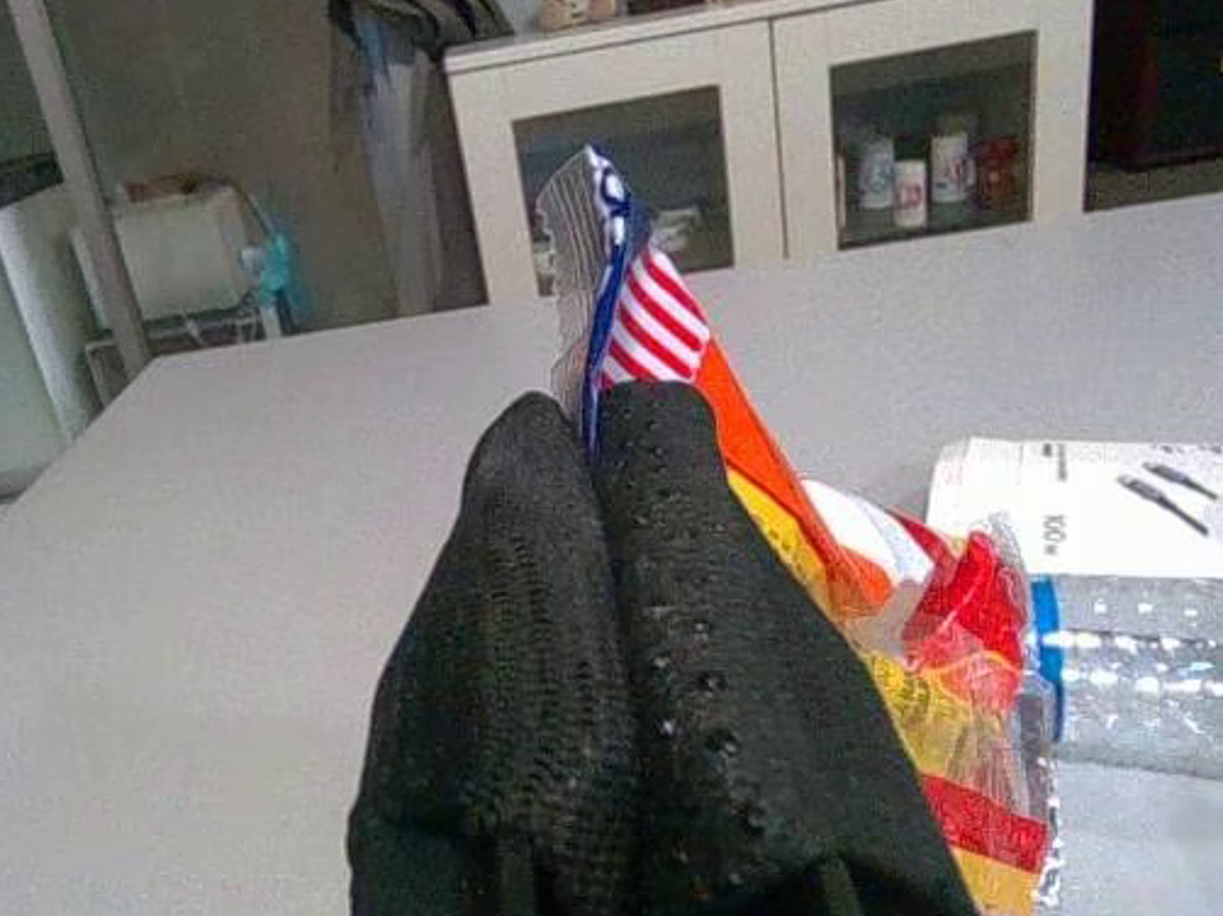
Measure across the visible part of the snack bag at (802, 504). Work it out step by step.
True span ≈ 10.8 cm
Endpoints: (544, 191), (1046, 800)
Span in pixels = sqrt((1046 - 544)^2 + (800 - 191)^2) = 789 px
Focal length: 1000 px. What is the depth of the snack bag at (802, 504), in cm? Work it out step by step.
Distance = focal length * true span / span in pixels = 1000 * 10.8 / 789 = 13.7 cm
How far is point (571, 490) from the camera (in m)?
0.076
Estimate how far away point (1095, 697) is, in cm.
27.6
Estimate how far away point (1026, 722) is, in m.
0.139
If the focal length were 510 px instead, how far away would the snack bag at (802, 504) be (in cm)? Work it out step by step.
Distance = focal length * true span / span in pixels = 510 * 10.8 / 789 = 7.0 cm
